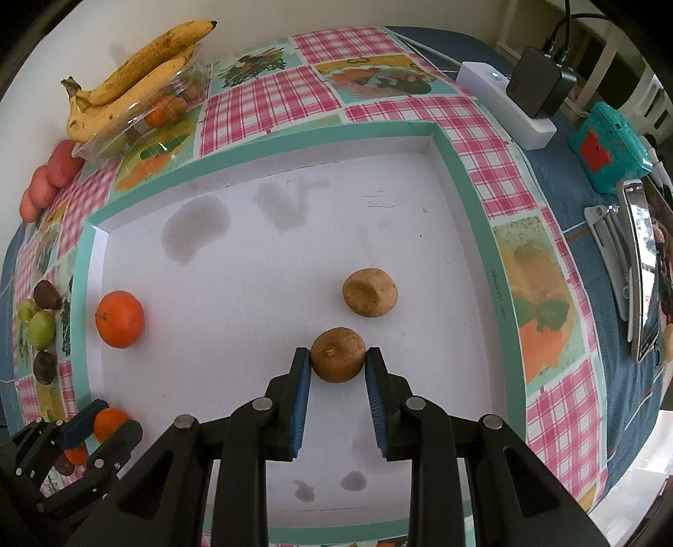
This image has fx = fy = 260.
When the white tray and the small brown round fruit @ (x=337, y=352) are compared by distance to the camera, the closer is the small brown round fruit.
